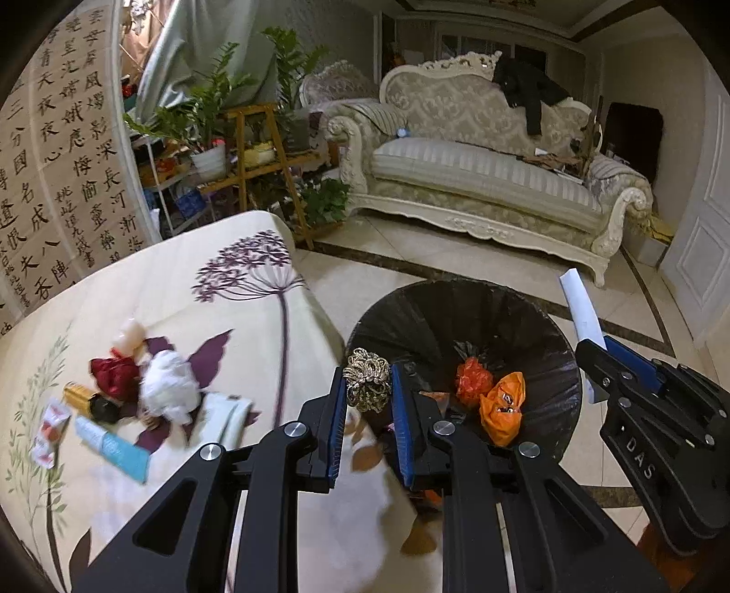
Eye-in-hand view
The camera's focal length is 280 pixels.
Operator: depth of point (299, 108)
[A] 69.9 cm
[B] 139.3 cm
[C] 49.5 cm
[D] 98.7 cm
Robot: [D]
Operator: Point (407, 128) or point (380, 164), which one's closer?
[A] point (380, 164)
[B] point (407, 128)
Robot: [A]
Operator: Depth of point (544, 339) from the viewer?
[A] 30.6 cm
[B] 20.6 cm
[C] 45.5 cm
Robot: [A]
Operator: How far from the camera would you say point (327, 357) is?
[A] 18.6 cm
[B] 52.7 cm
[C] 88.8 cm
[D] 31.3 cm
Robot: [A]
